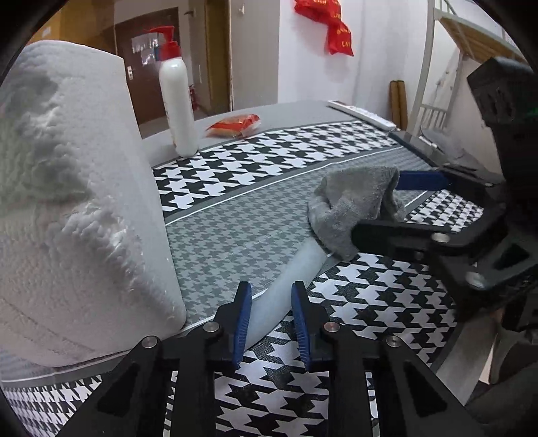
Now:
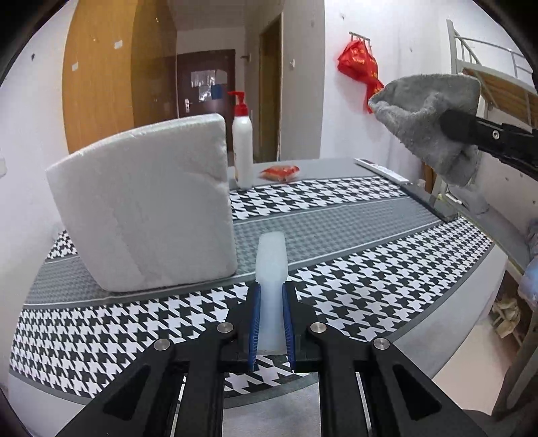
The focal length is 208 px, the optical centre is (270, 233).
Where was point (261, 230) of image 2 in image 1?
[215, 226]
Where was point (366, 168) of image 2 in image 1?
[342, 111]
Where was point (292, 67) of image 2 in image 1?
[241, 14]
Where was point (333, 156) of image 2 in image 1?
[296, 100]
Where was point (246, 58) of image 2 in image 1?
[191, 14]
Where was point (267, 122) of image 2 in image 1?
[217, 74]
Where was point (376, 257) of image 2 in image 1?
hidden
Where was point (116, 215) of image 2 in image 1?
out of view
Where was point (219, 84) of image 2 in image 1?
[163, 44]
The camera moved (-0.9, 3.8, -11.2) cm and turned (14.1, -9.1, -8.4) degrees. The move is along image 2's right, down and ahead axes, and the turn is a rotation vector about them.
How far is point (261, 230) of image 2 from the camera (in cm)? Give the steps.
Same point in image 1: (215, 226)
Lens distortion: small
With the camera's turn undone = (215, 226) rotated by (-14.1, 9.1, 8.4) degrees = (246, 272)
Shift in y = 272 - 230 = 42 px
Pixels from centre = 272 - 233 = 39 px
Depth = (focal length * move down - pixels from centre * move ahead) / shift = (208 * 3.8 - 39 * (-11.2)) / 42 = (790.4 - (-436.8)) / 42 = 1227.2 / 42 = 29.2 cm
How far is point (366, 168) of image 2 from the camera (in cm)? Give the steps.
Same point in image 1: (342, 111)
Lens distortion: too large to triangulate
Estimated depth ≈ 57.0 cm
